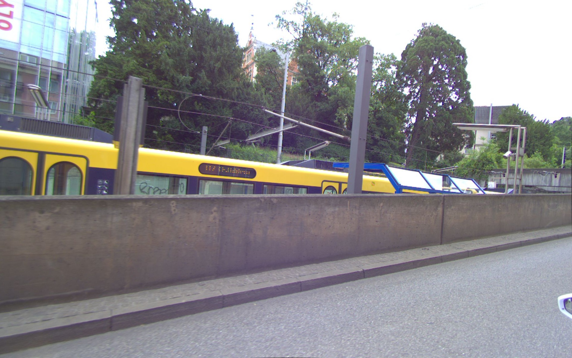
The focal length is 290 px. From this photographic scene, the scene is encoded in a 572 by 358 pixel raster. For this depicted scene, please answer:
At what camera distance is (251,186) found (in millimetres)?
7530

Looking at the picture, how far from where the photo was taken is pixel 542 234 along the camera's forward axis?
26.8 ft

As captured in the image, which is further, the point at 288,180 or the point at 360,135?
the point at 288,180

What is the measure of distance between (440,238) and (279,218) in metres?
4.19

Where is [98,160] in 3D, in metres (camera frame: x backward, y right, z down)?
(-5.90, -3.81, -0.40)

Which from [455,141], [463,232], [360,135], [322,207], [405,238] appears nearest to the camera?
[322,207]

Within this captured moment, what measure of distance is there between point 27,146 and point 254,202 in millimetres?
4489

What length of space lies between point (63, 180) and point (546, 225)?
1328cm

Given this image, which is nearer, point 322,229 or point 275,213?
point 275,213

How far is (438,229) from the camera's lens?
6.49 meters

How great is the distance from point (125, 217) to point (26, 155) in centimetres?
362

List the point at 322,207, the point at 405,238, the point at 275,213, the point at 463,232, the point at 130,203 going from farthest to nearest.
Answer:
the point at 463,232 > the point at 405,238 > the point at 322,207 > the point at 275,213 > the point at 130,203

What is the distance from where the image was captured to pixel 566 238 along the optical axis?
8030 mm

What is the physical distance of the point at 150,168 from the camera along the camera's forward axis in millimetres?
6390

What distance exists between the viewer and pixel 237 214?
404 cm

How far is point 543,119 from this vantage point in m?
52.8

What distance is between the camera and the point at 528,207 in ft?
28.6

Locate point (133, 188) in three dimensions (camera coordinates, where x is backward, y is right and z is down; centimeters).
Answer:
(-345, -183, 9)

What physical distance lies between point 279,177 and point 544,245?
6.80 metres

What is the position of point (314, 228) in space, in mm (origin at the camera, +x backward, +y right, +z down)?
(-4697, 414, 730)

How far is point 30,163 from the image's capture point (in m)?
5.37

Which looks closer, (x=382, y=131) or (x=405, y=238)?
(x=405, y=238)

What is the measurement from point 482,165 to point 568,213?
15.7 meters
